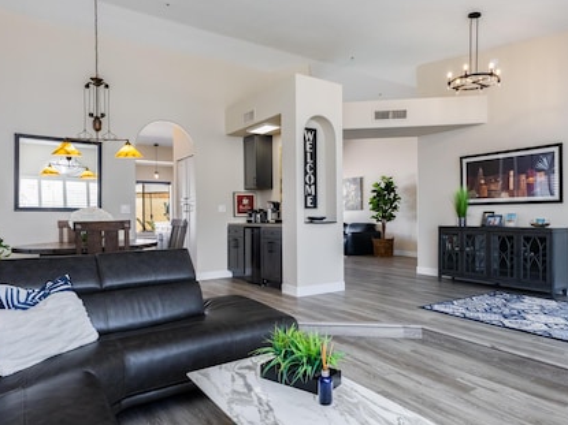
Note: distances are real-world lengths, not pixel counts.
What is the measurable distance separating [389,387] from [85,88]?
17.4 ft

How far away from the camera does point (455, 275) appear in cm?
567

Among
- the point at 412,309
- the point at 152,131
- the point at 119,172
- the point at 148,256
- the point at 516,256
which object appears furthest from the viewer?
the point at 152,131

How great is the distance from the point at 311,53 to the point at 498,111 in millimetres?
3079

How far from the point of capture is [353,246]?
9.71 m

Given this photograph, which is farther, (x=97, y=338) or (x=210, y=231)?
(x=210, y=231)

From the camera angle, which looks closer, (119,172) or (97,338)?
(97,338)

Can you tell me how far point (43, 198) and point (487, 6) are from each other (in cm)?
606

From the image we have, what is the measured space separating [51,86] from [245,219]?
3275 mm

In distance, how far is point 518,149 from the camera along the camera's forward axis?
5.39 metres

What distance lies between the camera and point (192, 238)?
694 cm

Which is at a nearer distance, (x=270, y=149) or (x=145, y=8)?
(x=145, y=8)

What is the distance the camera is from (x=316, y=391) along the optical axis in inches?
64.0

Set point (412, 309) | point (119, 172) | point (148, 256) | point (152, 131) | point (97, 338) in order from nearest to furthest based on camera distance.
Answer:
1. point (97, 338)
2. point (148, 256)
3. point (412, 309)
4. point (119, 172)
5. point (152, 131)

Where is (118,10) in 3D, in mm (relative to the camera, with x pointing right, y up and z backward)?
(-2107, 2598, -5340)

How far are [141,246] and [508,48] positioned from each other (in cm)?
564

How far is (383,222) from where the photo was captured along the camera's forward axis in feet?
30.6

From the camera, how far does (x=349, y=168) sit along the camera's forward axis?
1085 centimetres

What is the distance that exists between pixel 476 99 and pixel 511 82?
493 millimetres

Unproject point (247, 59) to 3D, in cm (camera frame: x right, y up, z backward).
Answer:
(-59, 253, -670)

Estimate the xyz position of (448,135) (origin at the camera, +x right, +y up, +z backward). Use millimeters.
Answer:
(2682, 1243, -6329)

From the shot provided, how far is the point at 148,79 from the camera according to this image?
6043 mm

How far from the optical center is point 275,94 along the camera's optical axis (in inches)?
216
